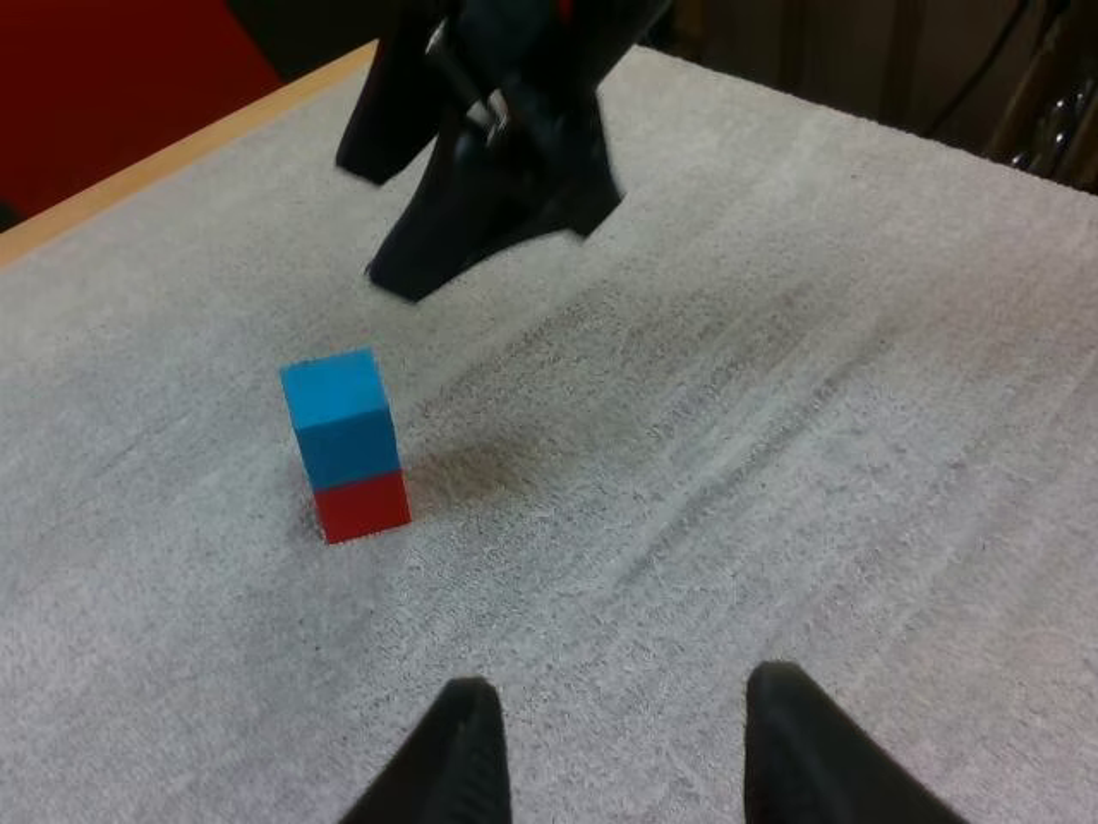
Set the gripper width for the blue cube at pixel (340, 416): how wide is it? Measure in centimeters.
It's about 3.9 centimeters across.
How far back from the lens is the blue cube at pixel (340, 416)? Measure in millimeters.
Looks like 429 millimeters.
